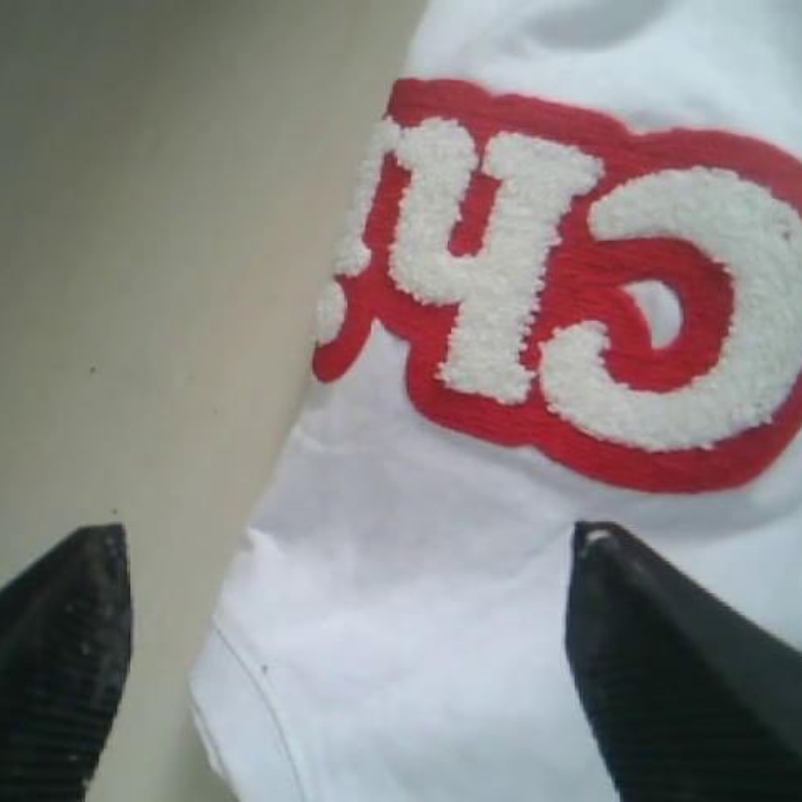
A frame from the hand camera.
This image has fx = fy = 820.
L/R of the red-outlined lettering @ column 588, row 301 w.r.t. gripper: Right.
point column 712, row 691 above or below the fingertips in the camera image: Below.
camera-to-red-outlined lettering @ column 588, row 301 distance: 222 mm.
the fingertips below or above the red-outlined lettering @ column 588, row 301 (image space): Below.
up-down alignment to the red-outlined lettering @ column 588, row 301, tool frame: Up by 10 mm.
